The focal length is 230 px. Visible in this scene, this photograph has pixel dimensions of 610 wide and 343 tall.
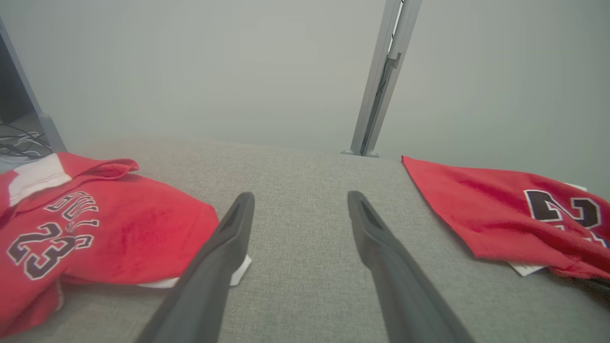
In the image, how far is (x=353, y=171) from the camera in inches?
13.35

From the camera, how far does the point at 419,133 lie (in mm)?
644

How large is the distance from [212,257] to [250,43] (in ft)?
1.925

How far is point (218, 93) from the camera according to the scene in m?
0.610

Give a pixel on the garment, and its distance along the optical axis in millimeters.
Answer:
[500, 215], 248 millimeters

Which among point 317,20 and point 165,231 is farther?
point 317,20

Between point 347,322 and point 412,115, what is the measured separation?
593mm

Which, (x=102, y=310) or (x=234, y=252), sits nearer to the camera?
(x=234, y=252)

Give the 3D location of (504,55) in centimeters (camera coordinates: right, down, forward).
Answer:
(45.8, -29.0, 51.5)

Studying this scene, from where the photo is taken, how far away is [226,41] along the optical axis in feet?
1.766

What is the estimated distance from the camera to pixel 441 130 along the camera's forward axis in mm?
632

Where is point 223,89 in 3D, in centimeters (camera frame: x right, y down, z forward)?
(-21.1, -23.8, 60.4)

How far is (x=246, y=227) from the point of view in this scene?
90 mm

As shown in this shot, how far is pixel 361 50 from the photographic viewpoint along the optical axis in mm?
533

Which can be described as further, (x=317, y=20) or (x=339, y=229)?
(x=317, y=20)

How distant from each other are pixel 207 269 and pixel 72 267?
0.422 feet

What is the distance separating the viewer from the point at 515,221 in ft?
0.757

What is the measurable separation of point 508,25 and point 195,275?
2.395 feet
